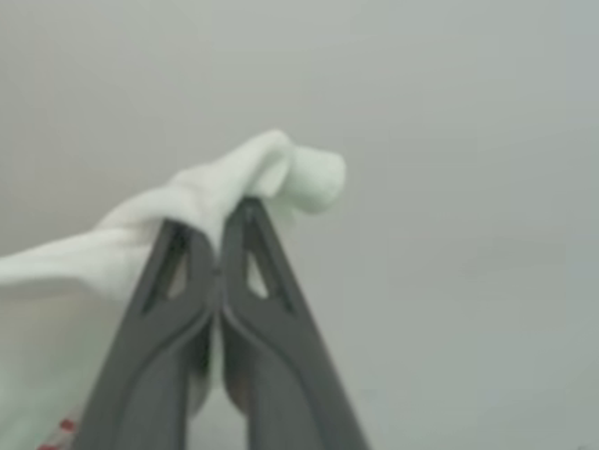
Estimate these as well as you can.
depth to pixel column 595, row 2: 0.349m
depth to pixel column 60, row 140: 0.453m
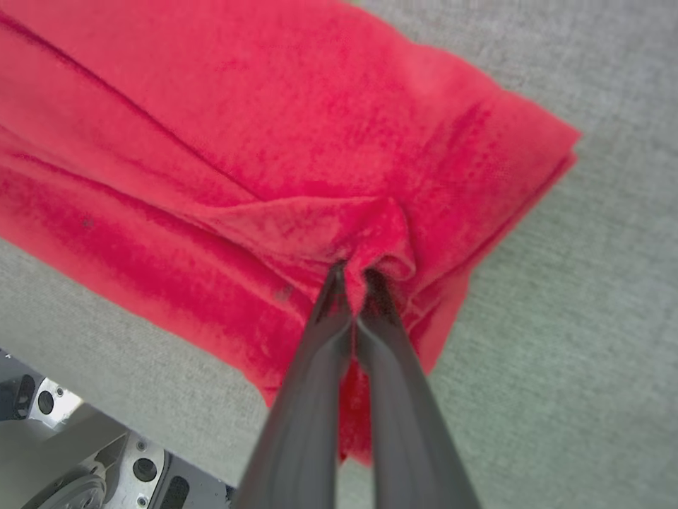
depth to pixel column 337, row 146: 0.098m
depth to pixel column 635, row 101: 0.084m
